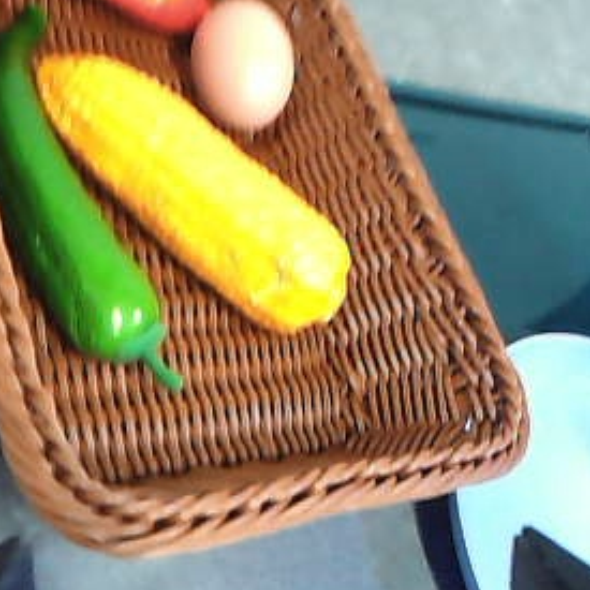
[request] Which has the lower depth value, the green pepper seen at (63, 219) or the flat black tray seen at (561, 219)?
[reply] The green pepper is closer.
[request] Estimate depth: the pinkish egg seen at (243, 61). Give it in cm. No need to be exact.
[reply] Looks like 40 cm.
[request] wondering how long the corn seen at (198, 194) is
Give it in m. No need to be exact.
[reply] Approximately 0.14 m.
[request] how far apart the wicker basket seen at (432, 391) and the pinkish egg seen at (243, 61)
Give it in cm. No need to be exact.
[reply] Just about 15 cm.
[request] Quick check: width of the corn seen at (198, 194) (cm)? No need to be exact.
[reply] The corn seen at (198, 194): about 4 cm.
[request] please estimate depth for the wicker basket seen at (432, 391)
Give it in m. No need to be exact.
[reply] Approximately 0.37 m.
